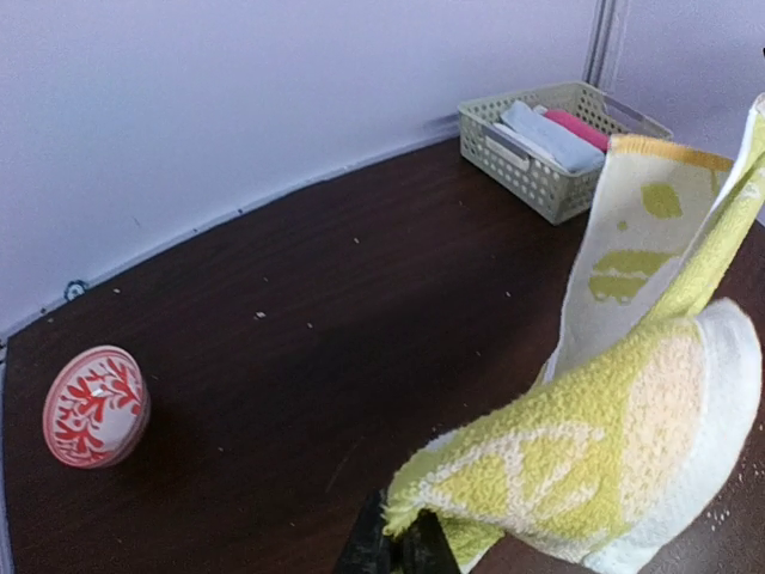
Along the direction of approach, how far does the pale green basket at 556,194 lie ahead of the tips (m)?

0.381 m

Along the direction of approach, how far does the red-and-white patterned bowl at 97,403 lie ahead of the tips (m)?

0.171 m

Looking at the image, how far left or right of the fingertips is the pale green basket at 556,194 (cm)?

18.4 cm to the right

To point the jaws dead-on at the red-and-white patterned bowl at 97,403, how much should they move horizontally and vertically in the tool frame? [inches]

11.3 in to the left; 5.1 in down

